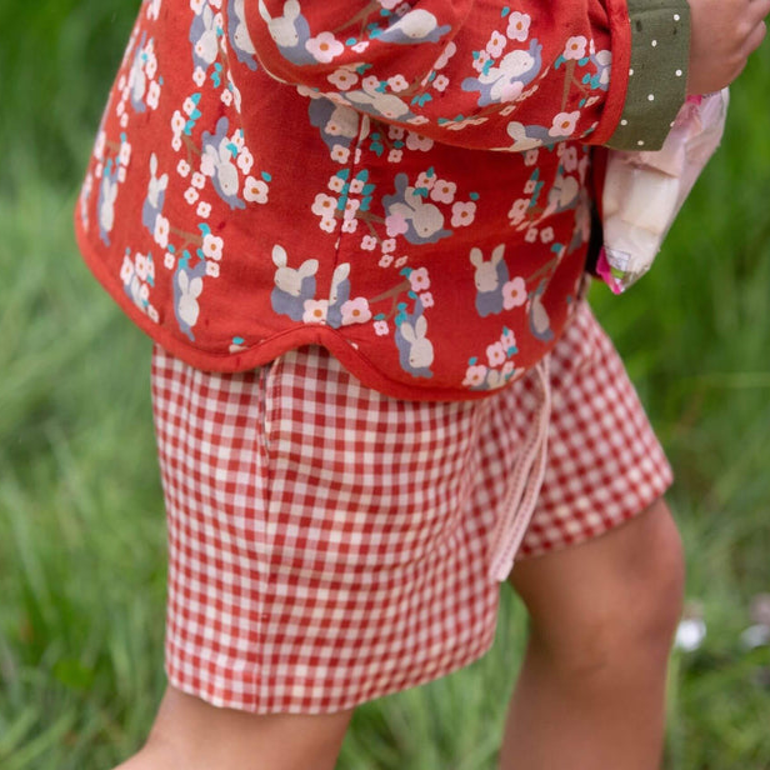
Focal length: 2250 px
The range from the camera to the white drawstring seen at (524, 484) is 106.7 centimeters.
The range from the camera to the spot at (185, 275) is 94.5 centimeters.
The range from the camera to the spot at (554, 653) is 114.0 centimeters.
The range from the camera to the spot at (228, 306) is 93.9 centimeters.
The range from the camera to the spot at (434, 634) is 103.0 centimeters.
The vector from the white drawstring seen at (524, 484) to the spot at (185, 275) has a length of 21.2 centimeters.
